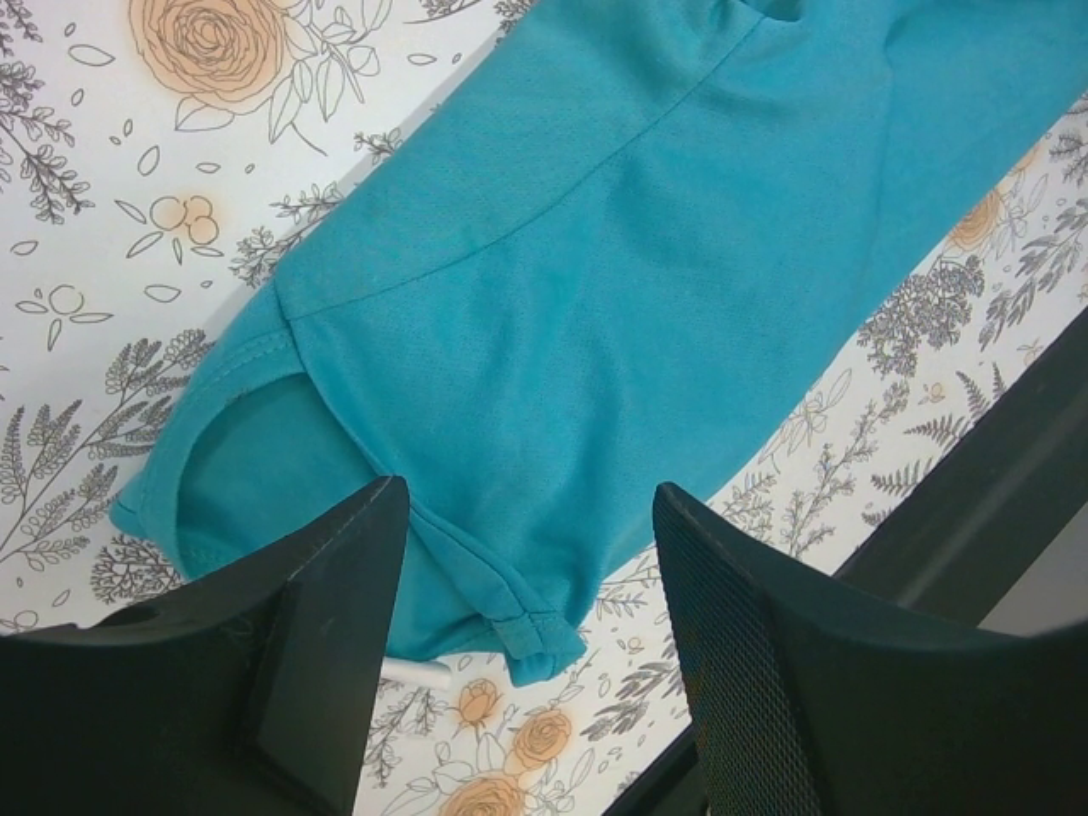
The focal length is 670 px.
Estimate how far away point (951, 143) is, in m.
0.285
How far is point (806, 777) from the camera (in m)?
0.068
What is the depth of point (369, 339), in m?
0.199
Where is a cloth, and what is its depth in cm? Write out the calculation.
Position in the image: (488, 339)
Edges: (434, 116), (777, 421)
Apparent size = sqrt((777 - 434)^2 + (421 - 116)^2) = 459 px
Real size ≈ 15.6 cm
Depth = focal length * real size / apparent size = 670 * 15.6 / 459 = 22.8 cm
